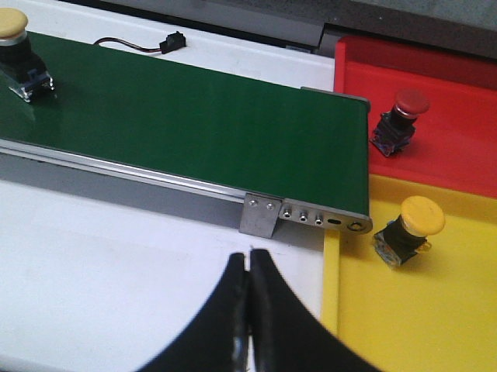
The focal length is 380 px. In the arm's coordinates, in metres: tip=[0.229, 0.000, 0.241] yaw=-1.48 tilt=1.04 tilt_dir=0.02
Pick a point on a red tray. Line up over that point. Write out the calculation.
Red tray: pixel (451, 153)
Spot straight below the gripper: below the picture
Offset right in the picture: about 0.276 m
Offset up in the picture: about 0.273 m
Picture right, in the arm's axes = (cos(yaw), sin(yaw)) = (cos(-1.48), sin(-1.48)) = (0.091, -0.996)
Picture up, in the arm's axes = (-sin(yaw), cos(yaw)) = (0.996, 0.091)
Move = offset right * picture right + offset up * picture up = 0.276 * (0.091, -0.996) + 0.273 * (0.996, 0.091) = (0.297, -0.250) m
New position = tip + move = (0.229, 0.000) + (0.297, -0.250) = (0.526, -0.250) m
Distance to move = sqrt(0.297^2 + (-0.250)^2) = 0.388 m
Lined up before moving (within 0.02 m)? 0.388 >= 0.02, so no
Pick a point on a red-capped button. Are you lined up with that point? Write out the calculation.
Red-capped button: pixel (411, 101)
Spot straight below the gripper: below the picture
Offset right in the picture: about 0.192 m
Offset up in the picture: about 0.274 m
Picture right, in the arm's axes = (cos(yaw), sin(yaw)) = (cos(-1.48), sin(-1.48)) = (0.091, -0.996)
Picture up, in the arm's axes = (-sin(yaw), cos(yaw)) = (0.996, 0.091)
Move = offset right * picture right + offset up * picture up = 0.192 * (0.091, -0.996) + 0.274 * (0.996, 0.091) = (0.290, -0.166) m
New position = tip + move = (0.229, 0.000) + (0.290, -0.166) = (0.519, -0.166) m
Distance to move = sqrt(0.290^2 + (-0.166)^2) = 0.334 m
Lined up (within 0.02 m)? 0.334 >= 0.02, so no
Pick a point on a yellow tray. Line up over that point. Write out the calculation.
Yellow tray: pixel (423, 315)
Spot straight below the gripper: below the picture
Offset right in the picture: about 0.181 m
Offset up in the picture: about 0.073 m
Picture right, in the arm's axes = (cos(yaw), sin(yaw)) = (cos(-1.48), sin(-1.48)) = (0.091, -0.996)
Picture up, in the arm's axes = (-sin(yaw), cos(yaw)) = (0.996, 0.091)
Move = offset right * picture right + offset up * picture up = 0.181 * (0.091, -0.996) + 0.073 * (0.996, 0.091) = (0.089, -0.174) m
New position = tip + move = (0.229, 0.000) + (0.089, -0.174) = (0.318, -0.174) m
Distance to move = sqrt(0.089^2 + (-0.174)^2) = 0.195 m
Lined up before moving (within 0.02 m)? 0.195 >= 0.02, so no
